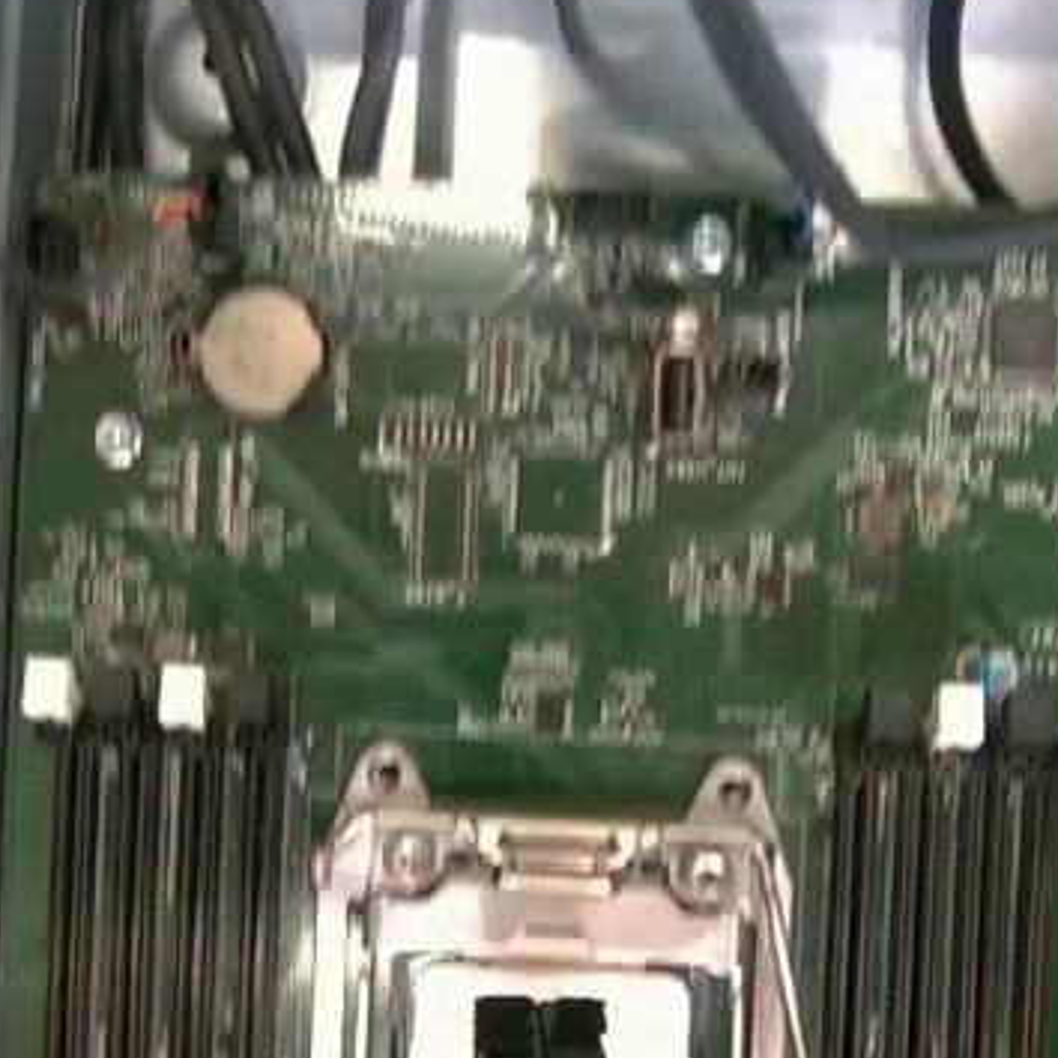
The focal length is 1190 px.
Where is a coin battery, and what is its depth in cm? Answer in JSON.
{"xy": [264, 351], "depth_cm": 18.7}
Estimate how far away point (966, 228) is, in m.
0.182
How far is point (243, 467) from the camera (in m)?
0.193
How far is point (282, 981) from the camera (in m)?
0.190
